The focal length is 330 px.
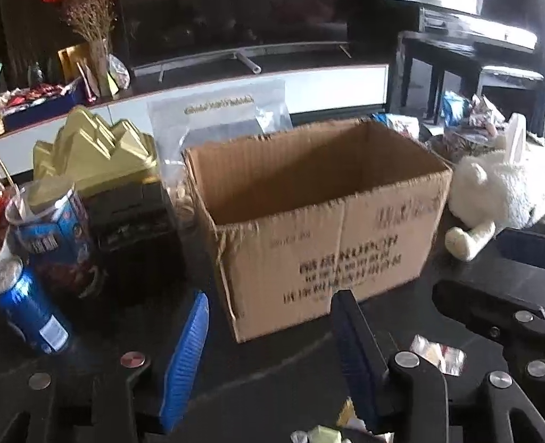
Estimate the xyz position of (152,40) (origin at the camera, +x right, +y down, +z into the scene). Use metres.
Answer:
(-0.566, -0.851, 1.301)

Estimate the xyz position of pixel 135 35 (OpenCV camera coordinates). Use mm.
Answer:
(-638, -868, 1256)

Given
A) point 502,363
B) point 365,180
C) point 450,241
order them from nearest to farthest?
point 502,363 → point 450,241 → point 365,180

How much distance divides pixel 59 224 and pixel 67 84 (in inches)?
49.58

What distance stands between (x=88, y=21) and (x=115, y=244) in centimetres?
132.4

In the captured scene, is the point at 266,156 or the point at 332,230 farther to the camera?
the point at 266,156

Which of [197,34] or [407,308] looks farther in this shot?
[197,34]

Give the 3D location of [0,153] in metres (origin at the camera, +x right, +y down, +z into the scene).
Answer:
(-1.222, -0.301, 1.068)

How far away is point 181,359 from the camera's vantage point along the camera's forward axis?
0.082m

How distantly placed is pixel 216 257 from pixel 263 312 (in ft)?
0.286

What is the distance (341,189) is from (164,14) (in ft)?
4.451

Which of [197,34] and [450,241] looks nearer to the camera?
[450,241]

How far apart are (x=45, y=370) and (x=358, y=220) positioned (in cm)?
37.4

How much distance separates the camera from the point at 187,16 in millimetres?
1282

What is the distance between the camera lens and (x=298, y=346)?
1.039ft

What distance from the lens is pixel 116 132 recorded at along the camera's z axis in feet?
1.366

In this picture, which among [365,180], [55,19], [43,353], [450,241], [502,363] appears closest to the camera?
[502,363]

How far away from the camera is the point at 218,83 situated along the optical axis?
4.112 ft

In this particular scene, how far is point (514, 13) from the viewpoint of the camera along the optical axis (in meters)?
1.489

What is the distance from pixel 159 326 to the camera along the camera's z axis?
339mm

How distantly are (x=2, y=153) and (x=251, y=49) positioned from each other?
130.4cm

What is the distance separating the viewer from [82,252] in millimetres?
335

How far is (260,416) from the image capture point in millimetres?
260
